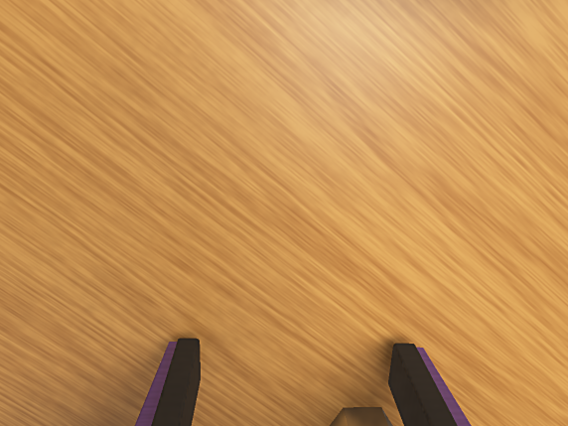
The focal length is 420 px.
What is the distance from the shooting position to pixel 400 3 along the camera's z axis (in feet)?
0.302

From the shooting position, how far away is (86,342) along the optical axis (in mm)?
115

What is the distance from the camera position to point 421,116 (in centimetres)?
10.1

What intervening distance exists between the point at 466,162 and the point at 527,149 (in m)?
0.015

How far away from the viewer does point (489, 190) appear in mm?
108

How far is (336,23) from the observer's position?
92mm

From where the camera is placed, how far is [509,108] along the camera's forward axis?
0.101 metres

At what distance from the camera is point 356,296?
0.379 feet

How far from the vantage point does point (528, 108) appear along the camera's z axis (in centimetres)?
10.2

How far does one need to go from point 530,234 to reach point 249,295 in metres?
0.074

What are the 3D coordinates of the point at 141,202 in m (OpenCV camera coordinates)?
(-0.035, -0.003, 0.103)

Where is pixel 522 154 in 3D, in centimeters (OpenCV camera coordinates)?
(5.7, -1.4, 10.5)

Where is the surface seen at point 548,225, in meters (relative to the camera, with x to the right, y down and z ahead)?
(0.067, 0.003, 0.112)

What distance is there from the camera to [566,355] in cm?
12.6
